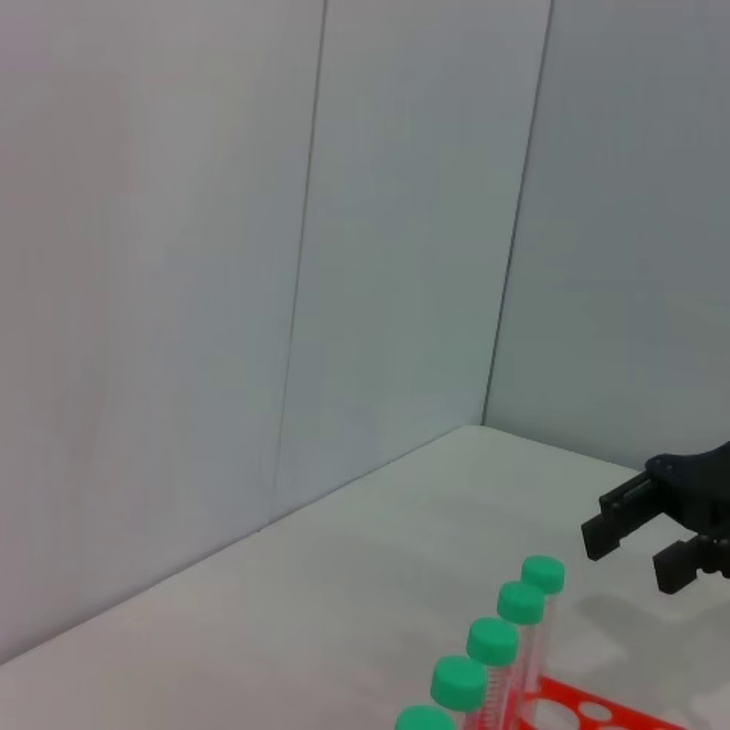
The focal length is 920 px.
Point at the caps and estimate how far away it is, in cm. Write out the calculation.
Pixel: (520, 606)
Edge pixels: (497, 599), (544, 607)
Apparent size = sqrt((544 - 497)**2 + (607 - 599)**2) = 48 px
Physical size ~ 2.1 cm
Distance from the camera = focal length * physical size / apparent size = 920 * 2.1 / 48 = 40.2 cm
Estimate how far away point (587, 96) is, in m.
0.96
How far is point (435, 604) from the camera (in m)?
0.64
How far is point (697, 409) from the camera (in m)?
0.96
